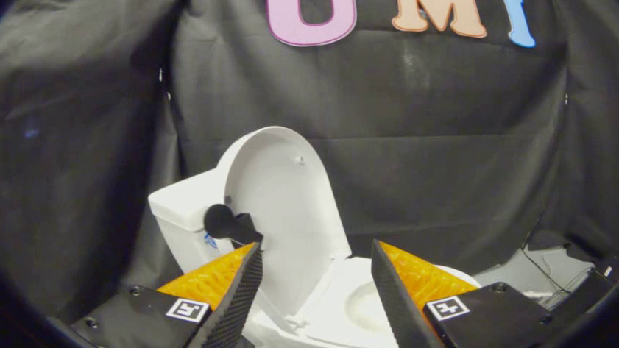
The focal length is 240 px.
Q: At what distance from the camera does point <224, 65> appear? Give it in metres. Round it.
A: 0.67 metres
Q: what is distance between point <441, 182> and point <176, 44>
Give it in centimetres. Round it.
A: 106 centimetres
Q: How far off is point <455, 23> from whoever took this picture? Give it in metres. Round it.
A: 0.49 metres
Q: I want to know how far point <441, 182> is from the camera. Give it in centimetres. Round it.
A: 71 centimetres
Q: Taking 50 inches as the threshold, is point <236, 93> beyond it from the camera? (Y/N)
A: N
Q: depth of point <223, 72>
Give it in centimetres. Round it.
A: 68 centimetres
